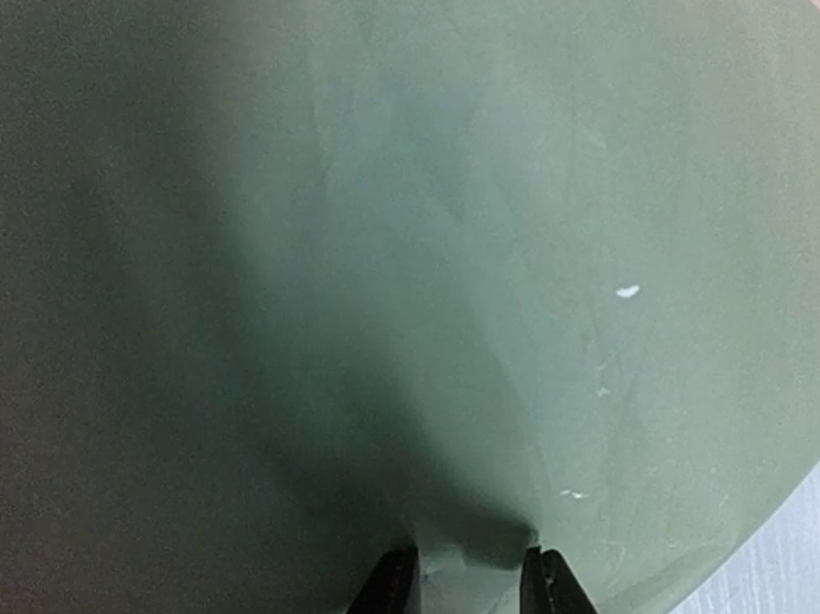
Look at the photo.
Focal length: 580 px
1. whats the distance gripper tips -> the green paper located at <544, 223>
6.4 cm
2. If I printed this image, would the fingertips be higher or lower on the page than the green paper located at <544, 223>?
lower
